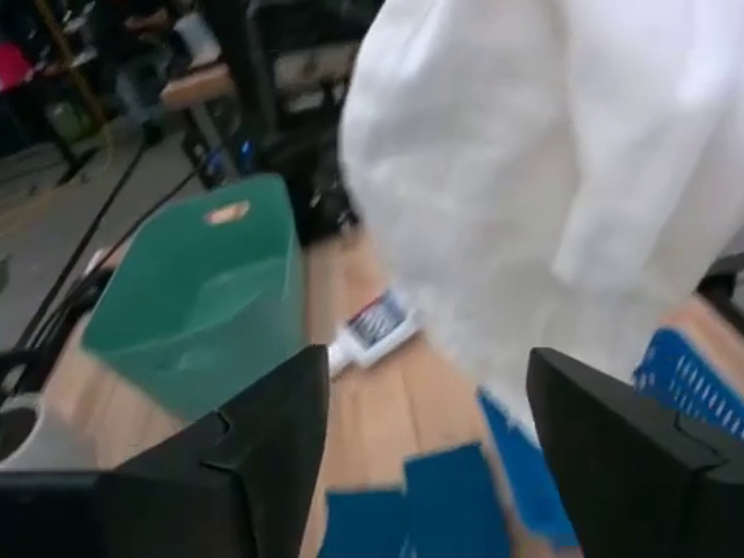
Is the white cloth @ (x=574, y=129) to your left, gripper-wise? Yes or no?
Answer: No.
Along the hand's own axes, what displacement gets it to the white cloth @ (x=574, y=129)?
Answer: 4.3cm right; 4.8cm up; 5.5cm forward.
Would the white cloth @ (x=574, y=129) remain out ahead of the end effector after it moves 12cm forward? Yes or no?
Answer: No.
